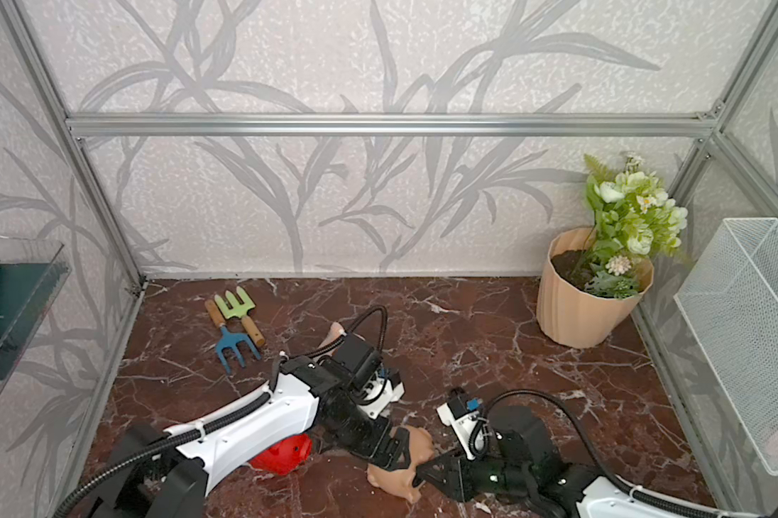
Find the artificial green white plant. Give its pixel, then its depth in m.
(637, 221), 0.889 m
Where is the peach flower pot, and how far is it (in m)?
(570, 313), 1.004 m
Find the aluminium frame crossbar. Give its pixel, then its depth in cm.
(84, 127), 94.9 cm
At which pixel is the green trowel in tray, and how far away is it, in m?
(11, 299), 0.769 m
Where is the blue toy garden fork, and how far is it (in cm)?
(226, 340), 110.0 cm
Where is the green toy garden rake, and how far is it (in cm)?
(241, 309), 115.9 cm
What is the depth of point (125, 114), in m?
0.956
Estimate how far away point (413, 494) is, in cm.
85.3
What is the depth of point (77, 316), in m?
1.045
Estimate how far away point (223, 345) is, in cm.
108.3
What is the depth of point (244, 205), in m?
1.122
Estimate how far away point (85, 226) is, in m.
1.069
